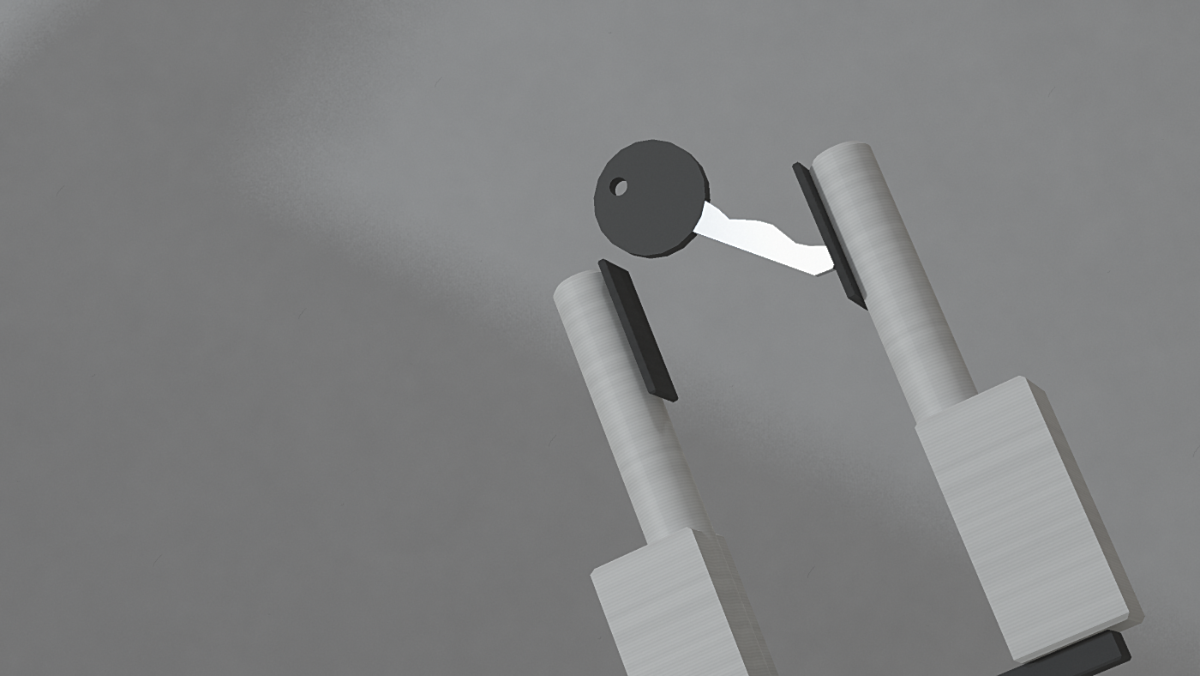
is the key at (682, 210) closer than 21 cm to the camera no
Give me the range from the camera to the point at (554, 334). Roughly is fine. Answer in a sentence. The point at (554, 334) lies at roughly 152 cm from the camera.
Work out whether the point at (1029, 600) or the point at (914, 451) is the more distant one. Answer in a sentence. When the point at (1029, 600) and the point at (914, 451) are compared by camera distance, the farther is the point at (914, 451).
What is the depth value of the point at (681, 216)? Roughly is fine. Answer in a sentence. The camera sees the point at (681, 216) at a depth of 48 cm.
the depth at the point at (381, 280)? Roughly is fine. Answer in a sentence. The z-distance from the camera to the point at (381, 280) is 153 cm.
